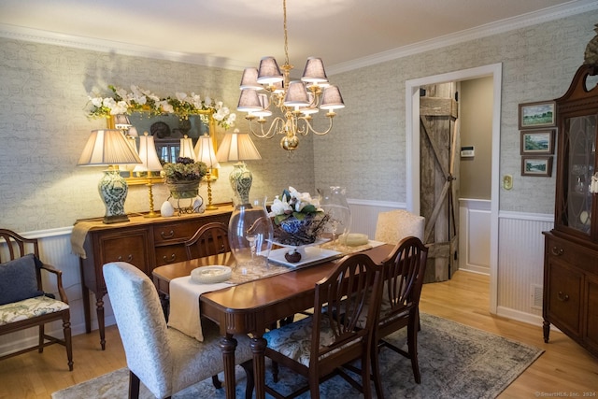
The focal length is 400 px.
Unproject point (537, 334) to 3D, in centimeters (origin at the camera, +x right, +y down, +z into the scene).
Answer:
(190, 107, 317)

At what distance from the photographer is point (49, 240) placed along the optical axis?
329cm

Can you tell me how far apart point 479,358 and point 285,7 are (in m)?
2.82

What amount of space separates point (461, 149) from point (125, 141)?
3808 mm

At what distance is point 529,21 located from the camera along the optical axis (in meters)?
3.18

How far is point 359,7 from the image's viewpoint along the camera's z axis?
9.40ft

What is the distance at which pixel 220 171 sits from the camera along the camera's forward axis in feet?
14.1

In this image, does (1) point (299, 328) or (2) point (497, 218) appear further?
(2) point (497, 218)

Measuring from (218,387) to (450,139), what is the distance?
11.9 feet

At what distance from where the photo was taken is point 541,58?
124 inches

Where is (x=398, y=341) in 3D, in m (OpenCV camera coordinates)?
(0.78, 1.12, 3.13)

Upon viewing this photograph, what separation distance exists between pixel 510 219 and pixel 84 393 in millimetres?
3474

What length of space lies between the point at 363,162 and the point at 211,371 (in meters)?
3.13

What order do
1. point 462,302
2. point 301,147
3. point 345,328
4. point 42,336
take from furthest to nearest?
point 301,147, point 462,302, point 42,336, point 345,328

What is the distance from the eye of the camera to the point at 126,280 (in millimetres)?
1789

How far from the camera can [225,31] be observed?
3.33 meters

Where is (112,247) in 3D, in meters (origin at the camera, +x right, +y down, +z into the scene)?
(-1.48, 0.38, 3.16)

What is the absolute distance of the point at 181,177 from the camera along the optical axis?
357 cm

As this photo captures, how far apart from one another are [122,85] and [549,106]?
3604mm

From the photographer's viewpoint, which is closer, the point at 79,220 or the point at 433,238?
the point at 79,220

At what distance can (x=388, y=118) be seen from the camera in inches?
169

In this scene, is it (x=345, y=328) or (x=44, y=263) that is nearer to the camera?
(x=345, y=328)

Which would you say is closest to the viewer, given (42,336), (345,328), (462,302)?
(345,328)
